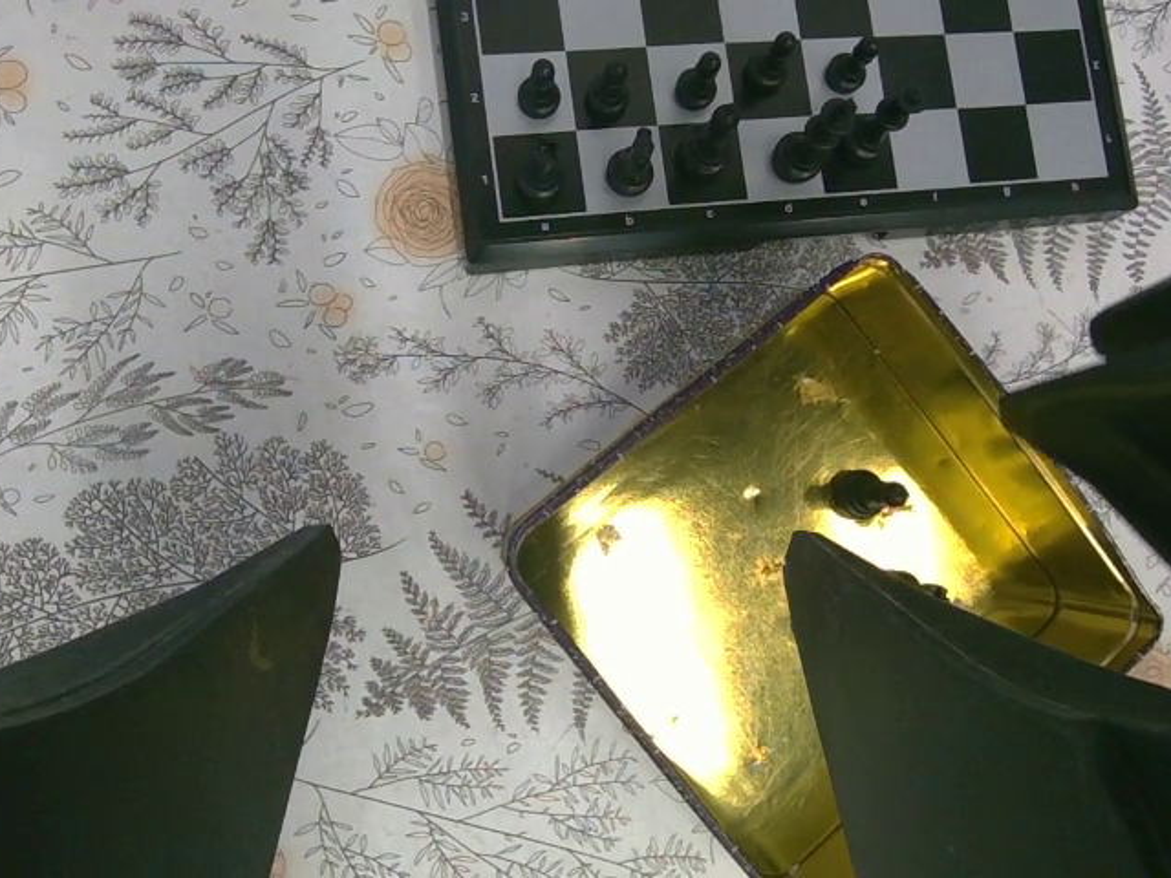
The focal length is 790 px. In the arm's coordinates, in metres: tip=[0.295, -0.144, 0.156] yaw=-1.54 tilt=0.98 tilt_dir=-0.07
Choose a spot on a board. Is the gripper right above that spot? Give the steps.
Board: pixel (1005, 75)
Where the gripper would land: (514, 538)
Error right in the image ≈ 0.200 m
Error up in the image ≈ 0.190 m
Image right, in the arm's axes = (cos(yaw), sin(yaw)) = (cos(-1.54), sin(-1.54)) = (0.031, -1.000)
Image up, in the arm's axes = (-sin(yaw), cos(yaw)) = (1.000, 0.031)
Move = error right * image right + error up * image up = 0.200 * (0.031, -1.000) + 0.190 * (1.000, 0.031) = (0.196, -0.194) m
New position = tip + move = (0.295, -0.144) + (0.196, -0.194) = (0.491, -0.338) m
Length of the move = sqrt(0.196^2 + (-0.194)^2) = 0.276 m
Lined up (within 0.02 m)? 0.276 >= 0.02, so no
